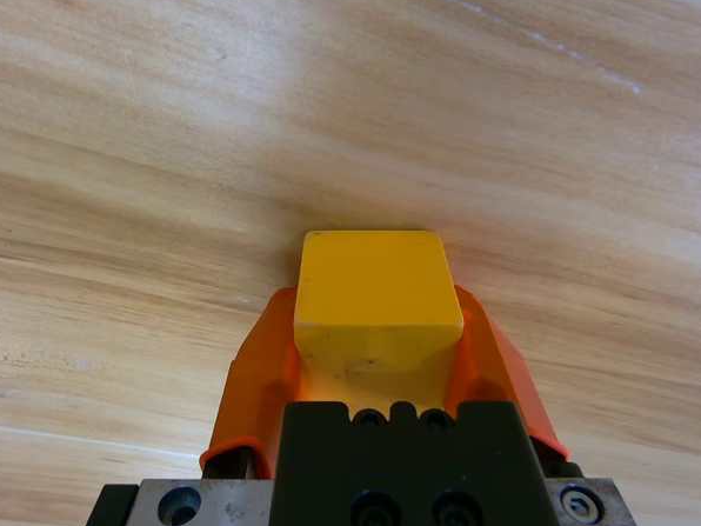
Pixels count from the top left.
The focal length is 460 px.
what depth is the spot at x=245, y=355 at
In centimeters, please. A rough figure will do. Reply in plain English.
The distance between the lens and the spot at x=245, y=355 is 11 cm.
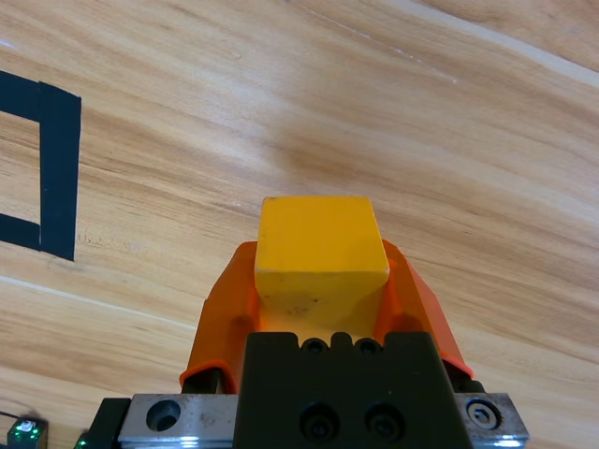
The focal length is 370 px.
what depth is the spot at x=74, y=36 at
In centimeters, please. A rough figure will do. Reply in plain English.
The distance between the lens and the spot at x=74, y=36 is 16 cm.
